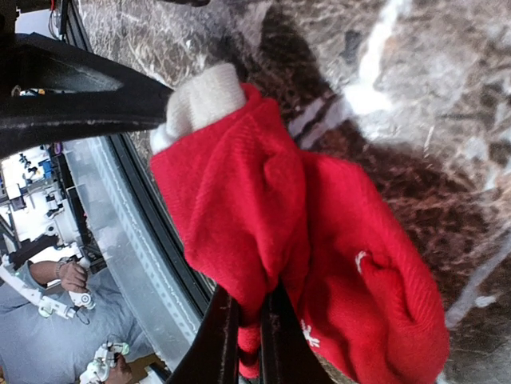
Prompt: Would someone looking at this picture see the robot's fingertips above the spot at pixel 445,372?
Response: Yes

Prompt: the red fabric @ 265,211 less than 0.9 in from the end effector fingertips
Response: No

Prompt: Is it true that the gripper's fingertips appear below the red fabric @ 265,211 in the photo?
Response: Yes

